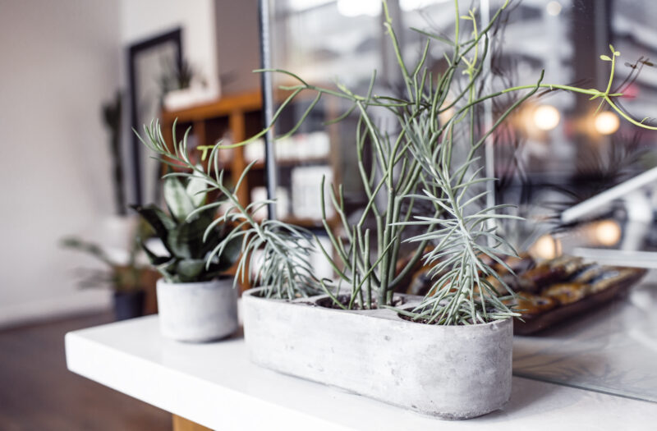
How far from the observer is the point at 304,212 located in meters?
1.53

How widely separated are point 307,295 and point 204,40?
4098mm

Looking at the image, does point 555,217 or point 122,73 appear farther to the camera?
point 122,73

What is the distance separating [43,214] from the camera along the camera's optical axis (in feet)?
15.2

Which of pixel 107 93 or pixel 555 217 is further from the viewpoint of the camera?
pixel 107 93

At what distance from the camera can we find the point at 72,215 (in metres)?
4.82

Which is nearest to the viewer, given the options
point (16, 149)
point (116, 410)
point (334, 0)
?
point (334, 0)

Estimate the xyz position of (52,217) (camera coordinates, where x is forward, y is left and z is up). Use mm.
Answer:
(4691, 2237, -13)

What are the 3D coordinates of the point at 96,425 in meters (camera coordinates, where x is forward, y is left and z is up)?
(2.45, 0.98, -0.89)

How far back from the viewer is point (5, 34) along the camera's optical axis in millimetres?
4371

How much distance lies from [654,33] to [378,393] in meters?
0.49

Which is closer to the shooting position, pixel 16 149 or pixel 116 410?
pixel 116 410

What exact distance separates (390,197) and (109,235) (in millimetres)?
4851

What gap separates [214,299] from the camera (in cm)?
83

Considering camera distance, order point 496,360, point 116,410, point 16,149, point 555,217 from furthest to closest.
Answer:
point 16,149 > point 116,410 > point 555,217 > point 496,360

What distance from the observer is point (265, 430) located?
0.60 metres

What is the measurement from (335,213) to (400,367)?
659 mm

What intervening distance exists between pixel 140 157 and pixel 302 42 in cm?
326

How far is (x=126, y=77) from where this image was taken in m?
5.10

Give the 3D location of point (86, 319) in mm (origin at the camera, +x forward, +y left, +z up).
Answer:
(4520, 1886, -813)

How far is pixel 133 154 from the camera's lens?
5109 millimetres

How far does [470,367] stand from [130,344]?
538 millimetres

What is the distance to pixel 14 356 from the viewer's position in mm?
3516
